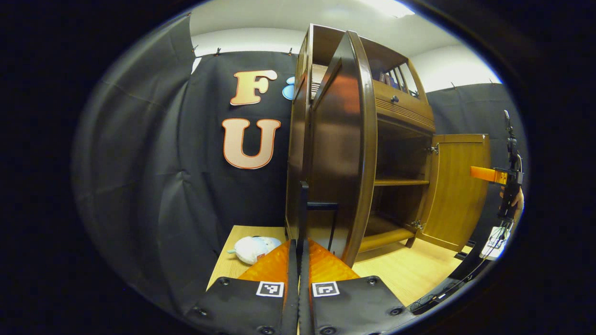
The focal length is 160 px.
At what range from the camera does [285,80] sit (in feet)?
2.709

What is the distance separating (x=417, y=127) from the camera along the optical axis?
1.382 ft

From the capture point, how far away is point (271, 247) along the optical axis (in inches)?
19.33

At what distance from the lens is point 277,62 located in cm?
81.5

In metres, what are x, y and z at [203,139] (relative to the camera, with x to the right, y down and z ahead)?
(-0.557, -0.190, 0.766)

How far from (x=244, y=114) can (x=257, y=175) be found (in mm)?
407

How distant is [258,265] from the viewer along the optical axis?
81 millimetres

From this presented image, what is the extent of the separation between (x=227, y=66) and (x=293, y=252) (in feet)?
3.850

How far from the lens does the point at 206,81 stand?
71.5cm

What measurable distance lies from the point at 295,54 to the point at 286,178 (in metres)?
1.026

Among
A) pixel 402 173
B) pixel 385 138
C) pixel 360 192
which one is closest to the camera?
pixel 360 192

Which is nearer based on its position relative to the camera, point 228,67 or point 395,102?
point 395,102

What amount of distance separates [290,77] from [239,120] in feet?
1.508

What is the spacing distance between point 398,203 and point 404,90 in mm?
710

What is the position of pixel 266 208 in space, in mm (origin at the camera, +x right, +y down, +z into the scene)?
(-192, 280, 878)

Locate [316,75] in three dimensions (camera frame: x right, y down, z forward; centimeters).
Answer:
(5.0, -28.6, 34.8)

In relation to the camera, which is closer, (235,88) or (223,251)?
(223,251)

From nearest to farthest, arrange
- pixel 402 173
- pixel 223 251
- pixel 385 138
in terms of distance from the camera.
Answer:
1. pixel 223 251
2. pixel 402 173
3. pixel 385 138

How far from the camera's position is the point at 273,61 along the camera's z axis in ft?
2.656

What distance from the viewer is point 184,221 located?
62.7cm

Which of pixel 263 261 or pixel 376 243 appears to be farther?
pixel 376 243

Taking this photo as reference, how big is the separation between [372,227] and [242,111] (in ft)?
3.283

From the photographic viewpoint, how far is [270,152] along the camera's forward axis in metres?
0.824
